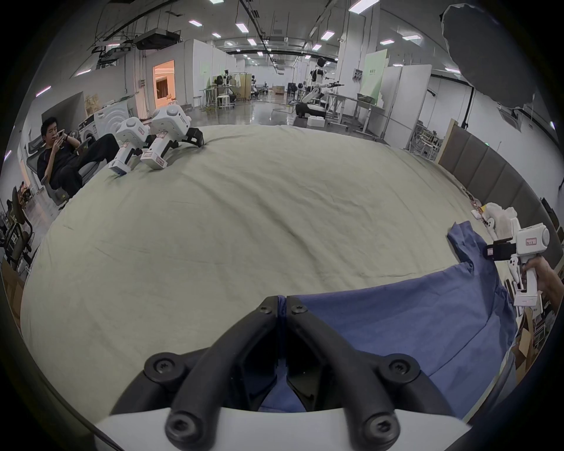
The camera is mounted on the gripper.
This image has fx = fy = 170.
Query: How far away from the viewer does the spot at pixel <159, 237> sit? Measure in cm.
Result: 22.0 cm
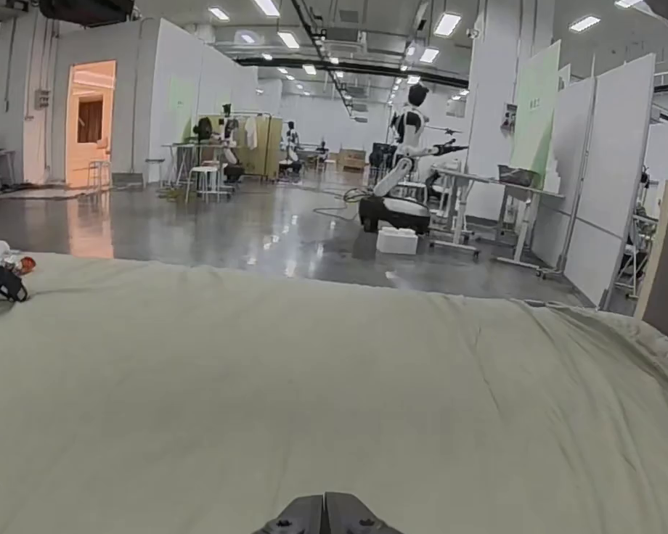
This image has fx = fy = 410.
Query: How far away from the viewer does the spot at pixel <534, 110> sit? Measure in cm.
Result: 350.6 cm
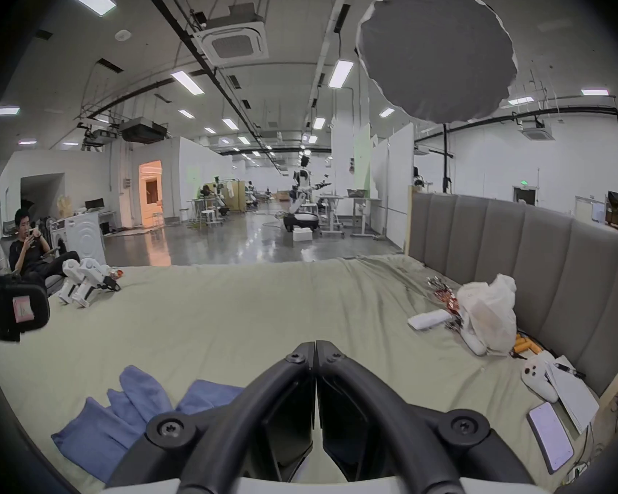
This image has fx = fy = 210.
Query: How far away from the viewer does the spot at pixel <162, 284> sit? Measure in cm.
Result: 72.1 cm
